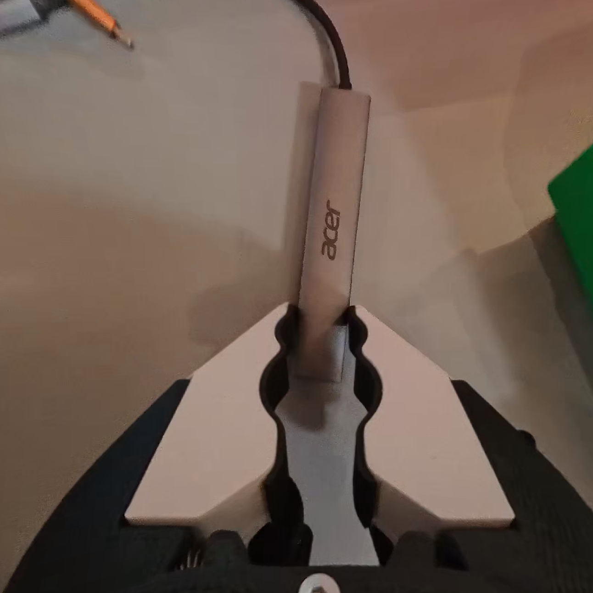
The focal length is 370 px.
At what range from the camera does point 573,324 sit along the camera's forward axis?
0.154m

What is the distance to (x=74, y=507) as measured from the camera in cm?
6.4

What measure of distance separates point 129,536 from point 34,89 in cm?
19.1

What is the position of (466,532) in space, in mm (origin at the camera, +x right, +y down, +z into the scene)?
(29, 40, 55)

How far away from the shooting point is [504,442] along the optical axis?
70 millimetres

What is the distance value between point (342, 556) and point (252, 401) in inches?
3.93

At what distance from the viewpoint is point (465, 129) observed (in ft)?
0.565

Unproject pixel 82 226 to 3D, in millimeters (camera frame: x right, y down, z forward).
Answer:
(-87, -26, 166)

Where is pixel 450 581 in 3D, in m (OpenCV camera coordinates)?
(0.022, 0.040, 0.045)

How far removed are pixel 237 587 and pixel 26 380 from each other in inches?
5.72

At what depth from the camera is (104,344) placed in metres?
0.156

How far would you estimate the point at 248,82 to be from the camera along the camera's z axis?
178 millimetres

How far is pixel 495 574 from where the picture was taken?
4.8cm

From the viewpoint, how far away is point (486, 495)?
0.060m

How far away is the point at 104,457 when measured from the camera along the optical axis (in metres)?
0.074

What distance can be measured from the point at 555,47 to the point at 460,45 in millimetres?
45

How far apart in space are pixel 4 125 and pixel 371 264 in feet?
0.539
